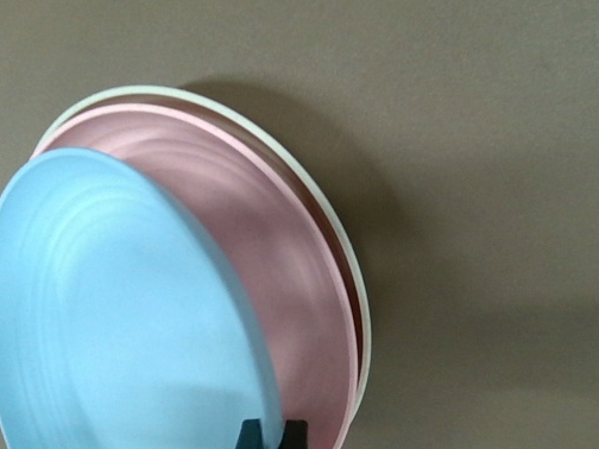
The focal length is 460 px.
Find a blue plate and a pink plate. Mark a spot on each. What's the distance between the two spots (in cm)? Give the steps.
Blue plate: at (127, 354), depth ≈ 21.2 cm
Pink plate: at (259, 220), depth ≈ 18.4 cm
Gap in the image plane ≈ 8.6 cm
Depth gap = 21.2 − 18.4 = 2.8 cm
Distance = √(gap in the image plane² + depth gap²) = √(8.6² + 2.8²) = 9.0 cm
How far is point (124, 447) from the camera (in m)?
0.224
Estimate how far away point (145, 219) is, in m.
0.190
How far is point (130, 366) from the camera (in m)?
0.213
